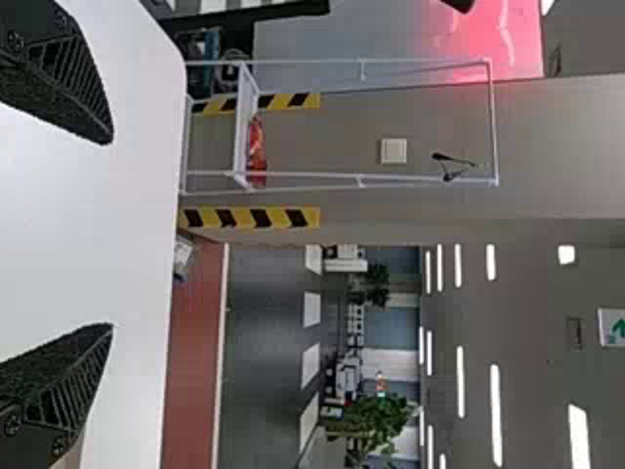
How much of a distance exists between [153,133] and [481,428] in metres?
7.577

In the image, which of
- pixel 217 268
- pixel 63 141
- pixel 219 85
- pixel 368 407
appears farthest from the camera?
pixel 368 407

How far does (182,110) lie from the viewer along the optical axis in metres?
0.597

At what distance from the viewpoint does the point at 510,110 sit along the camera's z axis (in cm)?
207.8

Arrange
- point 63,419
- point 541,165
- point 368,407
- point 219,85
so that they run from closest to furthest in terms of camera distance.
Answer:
point 63,419, point 541,165, point 219,85, point 368,407

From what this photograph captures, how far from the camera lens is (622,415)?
3.040 meters

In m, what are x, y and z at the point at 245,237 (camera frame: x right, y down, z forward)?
(-0.428, 0.018, 2.632)

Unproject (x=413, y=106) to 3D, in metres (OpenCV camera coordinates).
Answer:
(0.496, -0.640, 2.161)

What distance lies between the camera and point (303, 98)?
2256 mm

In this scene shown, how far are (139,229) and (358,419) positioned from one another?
895.6cm

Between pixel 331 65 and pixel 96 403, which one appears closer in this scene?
pixel 96 403

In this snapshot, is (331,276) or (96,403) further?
(331,276)

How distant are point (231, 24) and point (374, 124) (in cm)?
83.4

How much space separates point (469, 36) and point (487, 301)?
16.665 ft

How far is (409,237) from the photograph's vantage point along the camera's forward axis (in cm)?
252.6

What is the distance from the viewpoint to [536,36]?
2184 mm

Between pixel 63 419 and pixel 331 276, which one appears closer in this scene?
pixel 63 419

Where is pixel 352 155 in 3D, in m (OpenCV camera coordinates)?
(0.195, -0.398, 2.154)

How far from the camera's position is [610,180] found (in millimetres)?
1955

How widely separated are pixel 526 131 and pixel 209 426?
260.5 cm

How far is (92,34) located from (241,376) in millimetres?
3471

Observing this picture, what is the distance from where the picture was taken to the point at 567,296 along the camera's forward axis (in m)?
3.866

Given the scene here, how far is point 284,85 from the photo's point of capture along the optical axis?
2304mm
